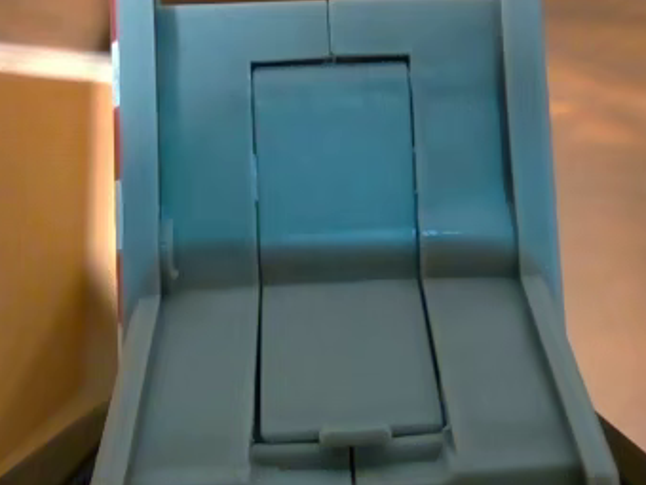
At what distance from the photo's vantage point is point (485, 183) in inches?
3.14

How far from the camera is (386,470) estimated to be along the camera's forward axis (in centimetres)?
6.4

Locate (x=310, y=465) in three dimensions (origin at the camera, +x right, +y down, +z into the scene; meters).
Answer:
(-0.001, 0.023, 0.065)

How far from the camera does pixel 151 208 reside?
0.080 meters

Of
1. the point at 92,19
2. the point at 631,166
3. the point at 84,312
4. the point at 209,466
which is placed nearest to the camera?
the point at 209,466

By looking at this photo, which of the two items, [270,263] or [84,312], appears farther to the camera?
[84,312]

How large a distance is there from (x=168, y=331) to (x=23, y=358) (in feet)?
0.809

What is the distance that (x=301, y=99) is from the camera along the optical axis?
8.2 centimetres

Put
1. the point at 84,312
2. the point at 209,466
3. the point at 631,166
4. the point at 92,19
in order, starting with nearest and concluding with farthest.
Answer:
the point at 209,466 → the point at 631,166 → the point at 92,19 → the point at 84,312

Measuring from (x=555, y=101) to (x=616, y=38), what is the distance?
0.125 feet

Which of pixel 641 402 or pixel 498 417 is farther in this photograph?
pixel 641 402

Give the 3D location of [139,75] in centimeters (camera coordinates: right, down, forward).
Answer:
(-2.4, -2.2, 7.9)

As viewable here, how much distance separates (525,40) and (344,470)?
58 mm

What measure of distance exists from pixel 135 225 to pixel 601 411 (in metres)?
0.302

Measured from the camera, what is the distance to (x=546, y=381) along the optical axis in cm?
7.1

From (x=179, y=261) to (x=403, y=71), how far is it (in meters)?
0.039

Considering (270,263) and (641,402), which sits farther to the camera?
(641,402)

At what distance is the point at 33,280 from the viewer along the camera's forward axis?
11.25 inches

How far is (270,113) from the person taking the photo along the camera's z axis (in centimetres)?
8.2

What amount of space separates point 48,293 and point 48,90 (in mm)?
96

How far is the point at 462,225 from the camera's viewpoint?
8.0 cm

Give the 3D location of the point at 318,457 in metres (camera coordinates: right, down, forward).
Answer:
(0.000, 0.022, 0.065)

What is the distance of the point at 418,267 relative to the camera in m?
0.081
